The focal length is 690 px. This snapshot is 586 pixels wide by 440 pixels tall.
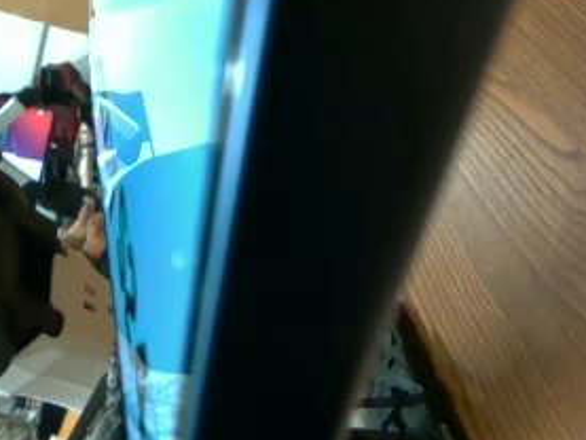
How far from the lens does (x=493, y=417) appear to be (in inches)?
19.82

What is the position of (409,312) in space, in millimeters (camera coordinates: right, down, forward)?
(93, 75, 603)

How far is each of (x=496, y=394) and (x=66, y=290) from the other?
0.320 m

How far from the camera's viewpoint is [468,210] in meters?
0.561

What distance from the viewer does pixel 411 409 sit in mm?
552

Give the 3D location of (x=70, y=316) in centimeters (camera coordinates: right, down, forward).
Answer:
(-10.3, 4.5, 31.0)

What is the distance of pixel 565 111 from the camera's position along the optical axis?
49.1 cm

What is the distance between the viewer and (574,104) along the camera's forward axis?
0.484 m

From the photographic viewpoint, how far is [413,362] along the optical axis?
568 mm

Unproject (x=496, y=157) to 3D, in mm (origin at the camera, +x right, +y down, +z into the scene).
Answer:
(149, -48, 544)

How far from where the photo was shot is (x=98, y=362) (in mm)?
331

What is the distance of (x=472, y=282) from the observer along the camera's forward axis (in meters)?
0.543

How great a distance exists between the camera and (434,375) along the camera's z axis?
561mm
